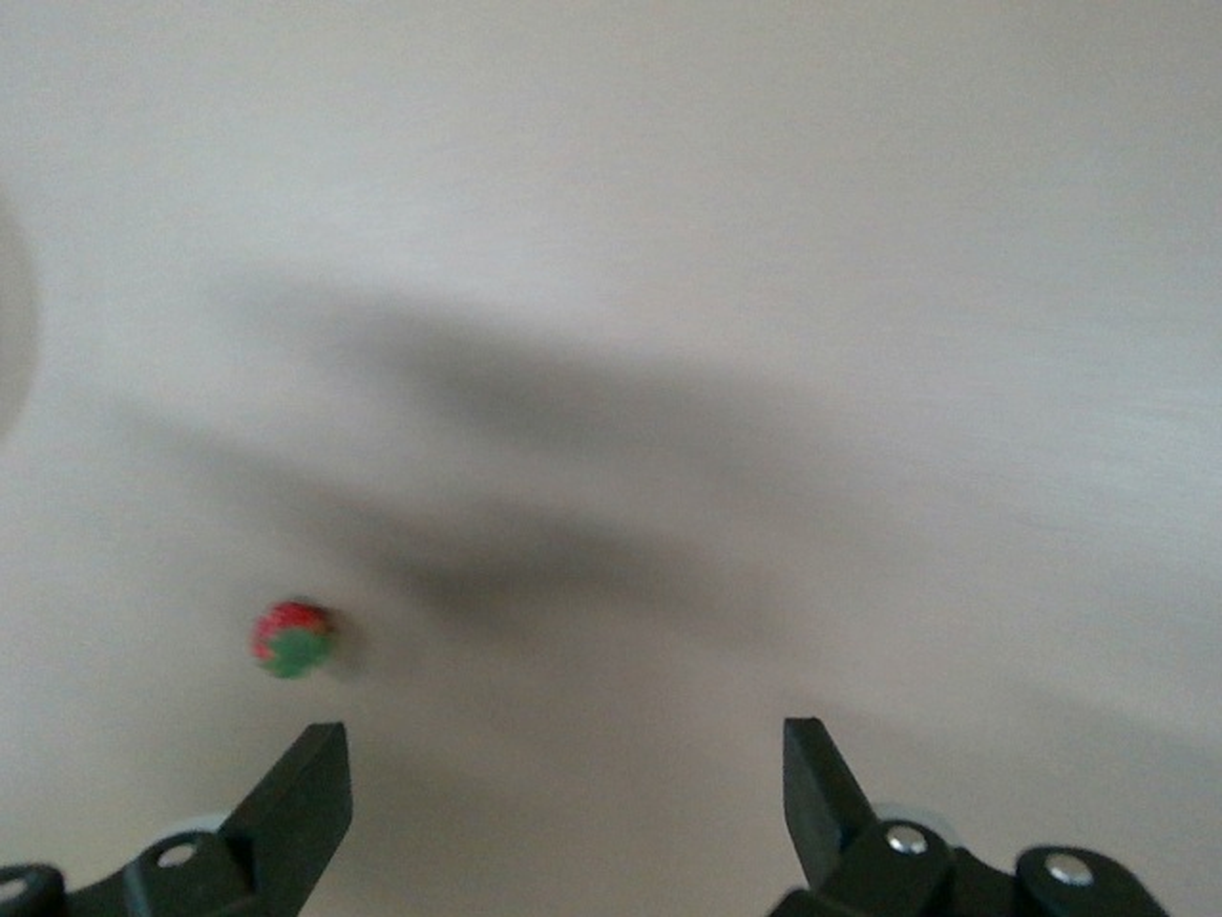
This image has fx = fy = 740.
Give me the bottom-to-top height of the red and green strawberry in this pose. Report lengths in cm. I'd say 1.9 centimeters.
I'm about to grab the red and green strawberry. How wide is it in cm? 3.3 centimeters or so.
